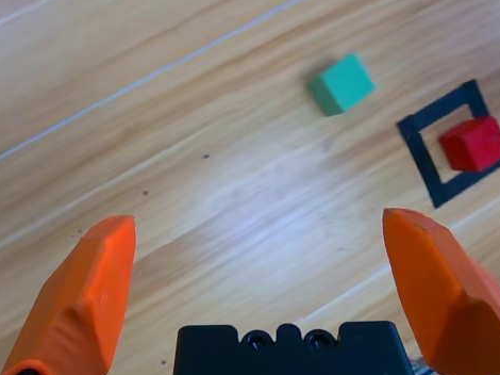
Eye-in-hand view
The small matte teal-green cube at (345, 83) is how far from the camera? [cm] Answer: Approx. 37.5 cm.
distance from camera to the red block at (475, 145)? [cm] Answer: Approx. 40.3 cm.
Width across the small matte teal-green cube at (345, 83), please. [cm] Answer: Approx. 5.2 cm.
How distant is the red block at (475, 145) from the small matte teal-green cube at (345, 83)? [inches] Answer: Approx. 5.8 in.
